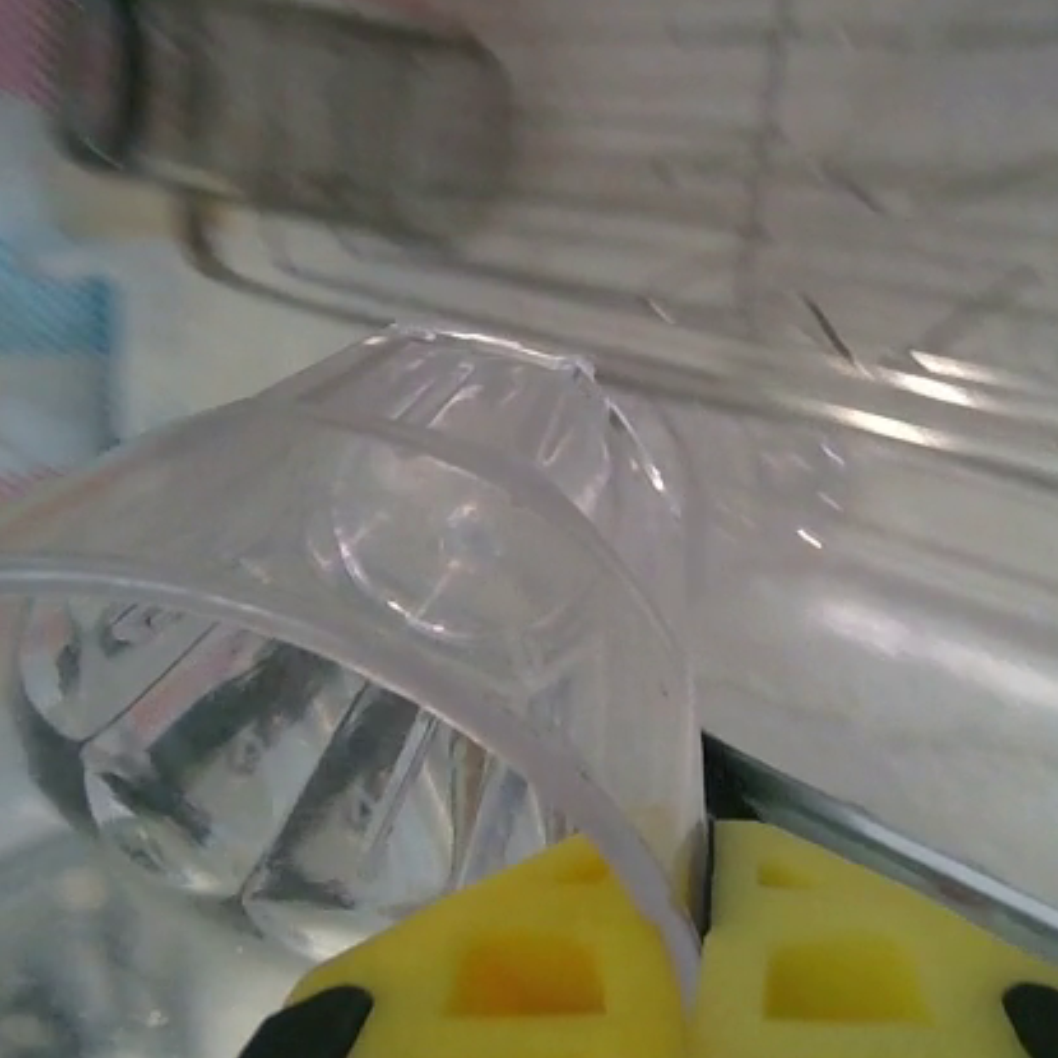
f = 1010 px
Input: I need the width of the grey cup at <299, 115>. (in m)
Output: roughly 0.072 m
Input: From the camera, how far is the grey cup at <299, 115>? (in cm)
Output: 33.3 cm from the camera.
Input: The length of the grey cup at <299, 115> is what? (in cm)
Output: around 17.1 cm
